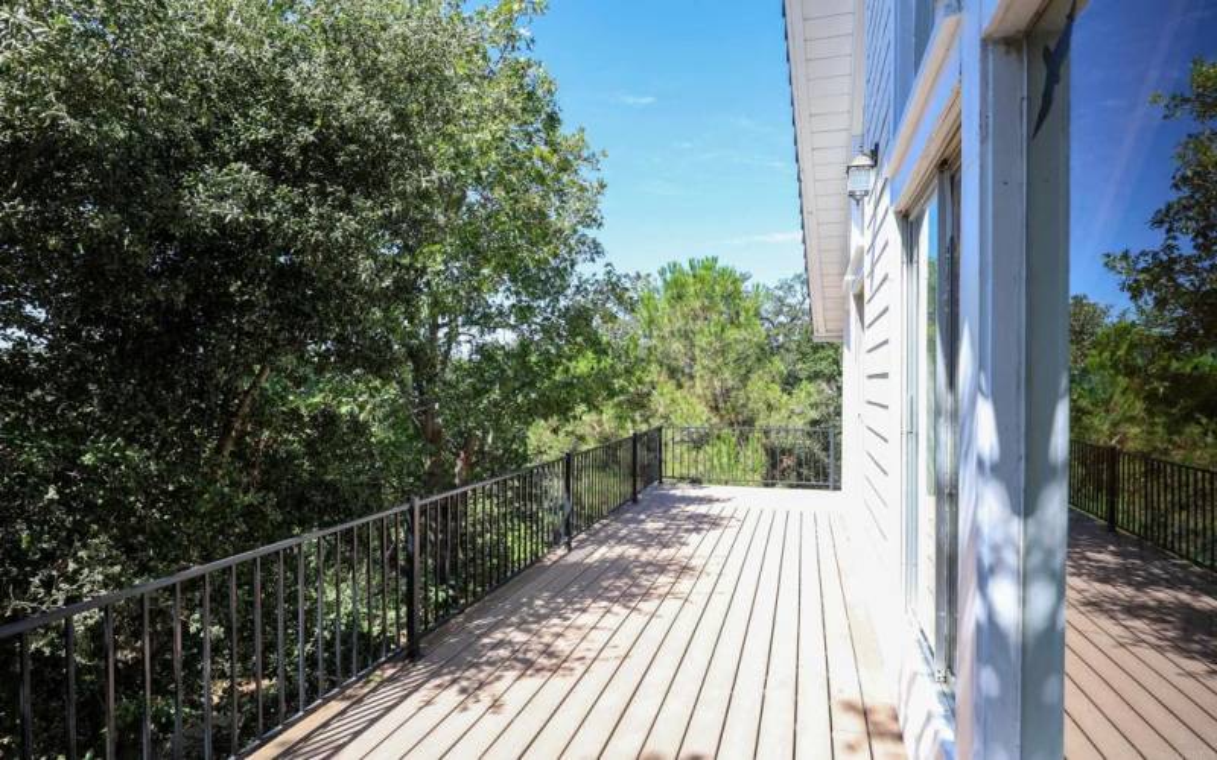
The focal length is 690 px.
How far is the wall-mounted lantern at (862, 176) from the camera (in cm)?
433.6
